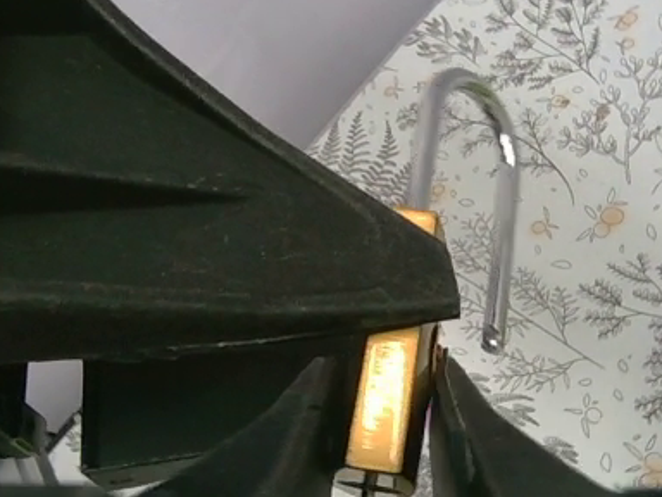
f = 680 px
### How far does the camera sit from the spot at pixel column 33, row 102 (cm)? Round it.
It's about 11 cm away.

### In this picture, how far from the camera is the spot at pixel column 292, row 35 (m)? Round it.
Estimated at 0.53 m.

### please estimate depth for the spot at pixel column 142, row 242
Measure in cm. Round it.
It's 10 cm away.

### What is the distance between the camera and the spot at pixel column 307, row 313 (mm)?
Looks like 100 mm.

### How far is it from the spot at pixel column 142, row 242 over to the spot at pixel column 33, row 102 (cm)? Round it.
Roughly 3 cm.

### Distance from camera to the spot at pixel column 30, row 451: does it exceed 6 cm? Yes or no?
Yes

